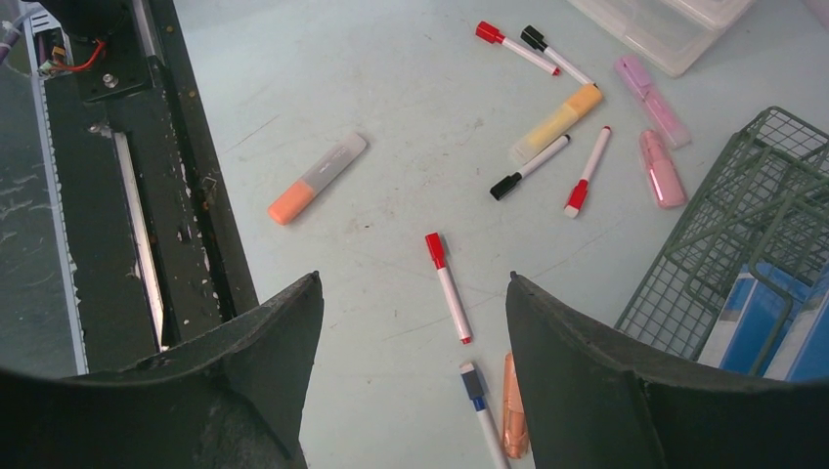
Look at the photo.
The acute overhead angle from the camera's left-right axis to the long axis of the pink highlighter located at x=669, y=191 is 79°.
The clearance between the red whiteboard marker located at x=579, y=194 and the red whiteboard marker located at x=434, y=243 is 5 in.
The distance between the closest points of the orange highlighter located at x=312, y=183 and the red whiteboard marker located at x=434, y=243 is 4 in.
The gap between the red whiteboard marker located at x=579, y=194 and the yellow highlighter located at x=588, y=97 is 1 in.
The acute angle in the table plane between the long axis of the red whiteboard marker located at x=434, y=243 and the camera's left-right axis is 72°.
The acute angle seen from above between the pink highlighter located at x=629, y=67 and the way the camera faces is 28°.
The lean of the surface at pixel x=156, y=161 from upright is 90°.
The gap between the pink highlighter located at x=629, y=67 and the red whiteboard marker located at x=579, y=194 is 2 in.
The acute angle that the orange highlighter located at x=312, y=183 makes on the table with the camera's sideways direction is 51°.
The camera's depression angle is 73°.
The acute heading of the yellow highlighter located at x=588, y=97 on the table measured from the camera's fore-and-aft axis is 48°.
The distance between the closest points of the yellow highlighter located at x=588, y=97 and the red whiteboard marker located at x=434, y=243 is 5 in.
